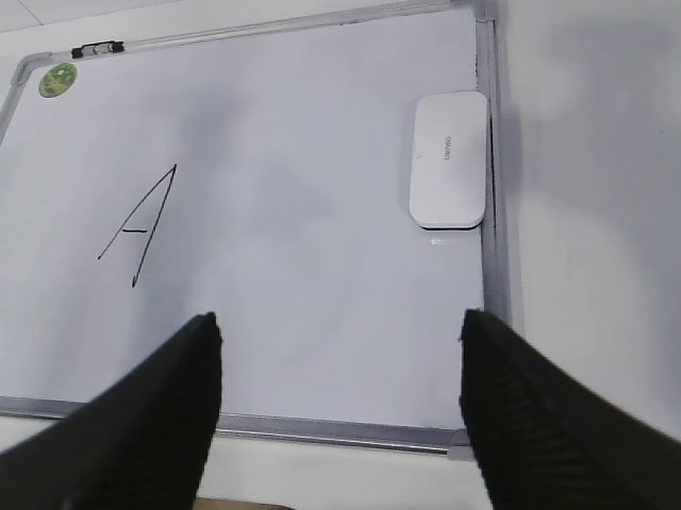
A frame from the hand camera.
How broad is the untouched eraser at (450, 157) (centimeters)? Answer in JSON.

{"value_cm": 6.3}

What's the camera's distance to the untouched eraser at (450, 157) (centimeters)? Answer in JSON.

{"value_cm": 44.1}

